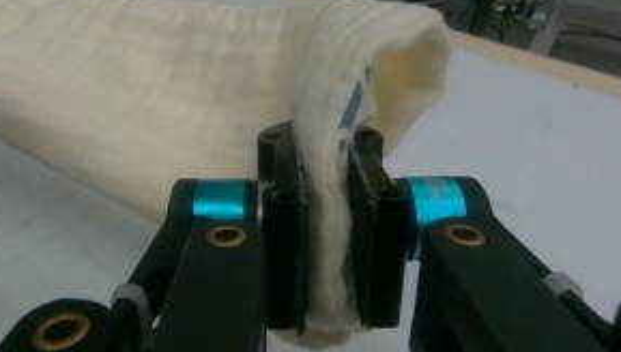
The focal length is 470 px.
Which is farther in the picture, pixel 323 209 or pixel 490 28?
pixel 490 28

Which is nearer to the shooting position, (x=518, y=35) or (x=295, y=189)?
(x=295, y=189)

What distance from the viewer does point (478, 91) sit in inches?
13.38

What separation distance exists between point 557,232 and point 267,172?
198 millimetres

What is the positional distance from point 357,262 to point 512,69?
0.329 metres

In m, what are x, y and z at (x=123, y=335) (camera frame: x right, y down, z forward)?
(-0.023, 0.019, 0.056)

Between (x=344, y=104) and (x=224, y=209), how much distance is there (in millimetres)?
30

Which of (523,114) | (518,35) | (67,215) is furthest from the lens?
(518,35)

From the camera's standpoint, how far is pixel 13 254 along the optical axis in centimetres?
21.7

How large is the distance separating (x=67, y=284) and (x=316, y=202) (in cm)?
16.9

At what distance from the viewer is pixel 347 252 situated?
0.284 ft

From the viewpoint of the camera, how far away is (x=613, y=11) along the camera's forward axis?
2.105m

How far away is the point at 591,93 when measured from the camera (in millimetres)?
340

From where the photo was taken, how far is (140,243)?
0.226 metres

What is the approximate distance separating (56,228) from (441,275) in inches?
8.65

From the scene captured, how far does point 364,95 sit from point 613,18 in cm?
242.8

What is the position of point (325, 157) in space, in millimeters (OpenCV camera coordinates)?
(3, -4, 88)

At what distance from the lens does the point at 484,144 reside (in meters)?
0.294

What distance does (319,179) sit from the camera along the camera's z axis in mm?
88

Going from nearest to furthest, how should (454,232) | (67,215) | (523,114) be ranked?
(454,232), (67,215), (523,114)

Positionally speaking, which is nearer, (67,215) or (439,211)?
(439,211)

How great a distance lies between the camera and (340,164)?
0.293ft

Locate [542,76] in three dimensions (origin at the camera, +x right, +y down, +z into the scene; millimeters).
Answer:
(171, -75, 358)
